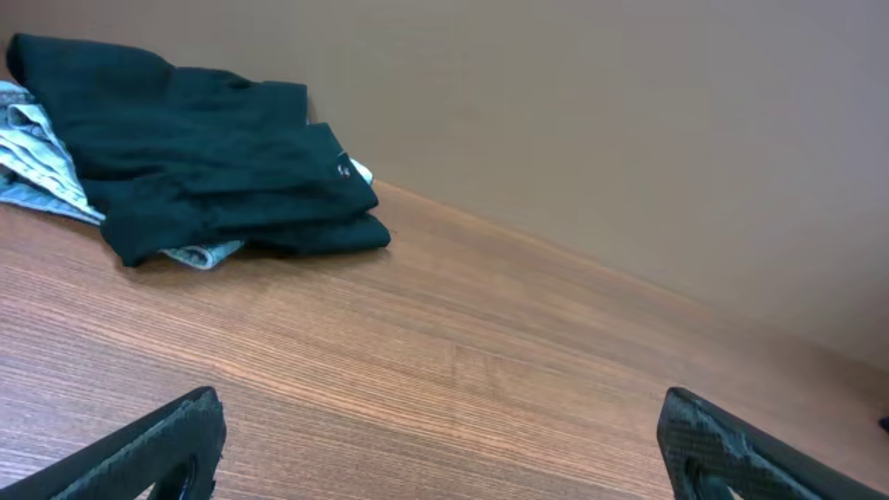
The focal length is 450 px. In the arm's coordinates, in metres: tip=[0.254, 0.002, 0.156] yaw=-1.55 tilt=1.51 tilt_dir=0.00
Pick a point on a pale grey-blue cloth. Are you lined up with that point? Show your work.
Pale grey-blue cloth: at (40, 175)
Going straight down, the gripper lands: below the picture
Offset right in the picture ≈ -0.250 m
Offset up in the picture ≈ 0.230 m
Picture right, in the arm's axes = (cos(yaw), sin(yaw)) = (cos(-1.55), sin(-1.55)) = (0.021, -1.000)
Picture up, in the arm's axes = (-sin(yaw), cos(yaw)) = (1.000, 0.021)
Move = offset right × picture right + offset up × picture up = -0.250 × (0.021, -1.000) + 0.230 × (1.000, 0.021) = (0.225, 0.255) m
New position = tip + move = (0.254, 0.002) + (0.225, 0.255) = (0.479, 0.257) m
Distance to move = √(0.225² + 0.255²) = 0.340 m
Lined up (within 0.02 m)? 0.340 ≥ 0.02, so no
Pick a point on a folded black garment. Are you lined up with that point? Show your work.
Folded black garment: at (195, 153)
Going straight down, the gripper lands: below the picture
Offset right in the picture ≈ -0.165 m
Offset up in the picture ≈ 0.262 m
Picture right, in the arm's axes = (cos(yaw), sin(yaw)) = (cos(-1.55), sin(-1.55)) = (0.021, -1.000)
Picture up, in the arm's axes = (-sin(yaw), cos(yaw)) = (1.000, 0.021)
Move = offset right × picture right + offset up × picture up = -0.165 × (0.021, -1.000) + 0.262 × (1.000, 0.021) = (0.259, 0.171) m
New position = tip + move = (0.254, 0.002) + (0.259, 0.171) = (0.513, 0.173) m
Distance to move = √(0.259² + 0.171²) = 0.310 m
Lined up (within 0.02 m)? 0.310 ≥ 0.02, so no
